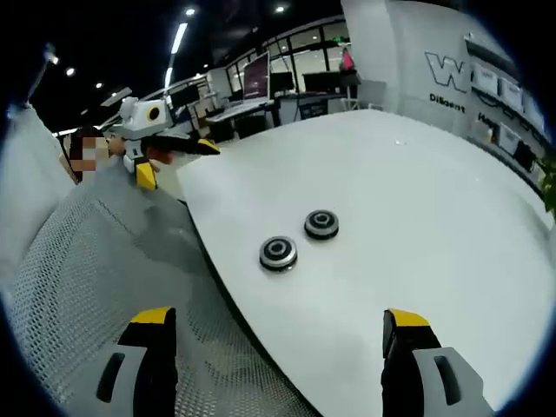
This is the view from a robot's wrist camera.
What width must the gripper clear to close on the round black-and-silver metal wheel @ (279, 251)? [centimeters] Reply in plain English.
roughly 3.8 cm
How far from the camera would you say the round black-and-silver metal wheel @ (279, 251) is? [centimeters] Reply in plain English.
Roughly 18.8 cm.
